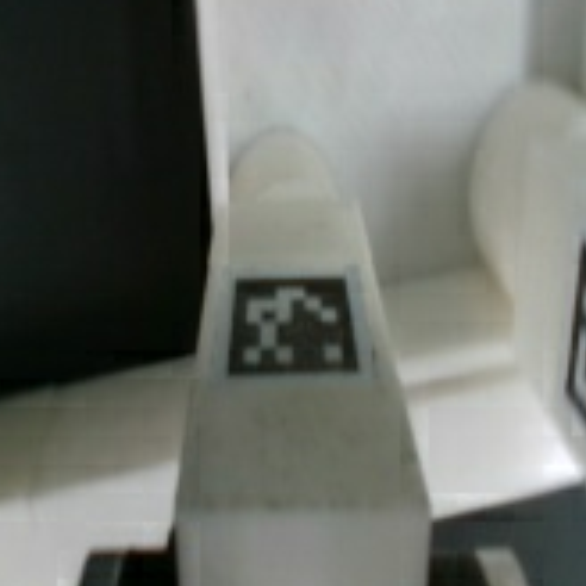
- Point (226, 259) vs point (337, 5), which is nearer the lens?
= point (226, 259)
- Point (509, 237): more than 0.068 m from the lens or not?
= yes
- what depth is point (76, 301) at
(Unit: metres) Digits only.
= 0.152
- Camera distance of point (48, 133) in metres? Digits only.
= 0.141
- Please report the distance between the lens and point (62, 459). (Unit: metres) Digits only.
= 0.140
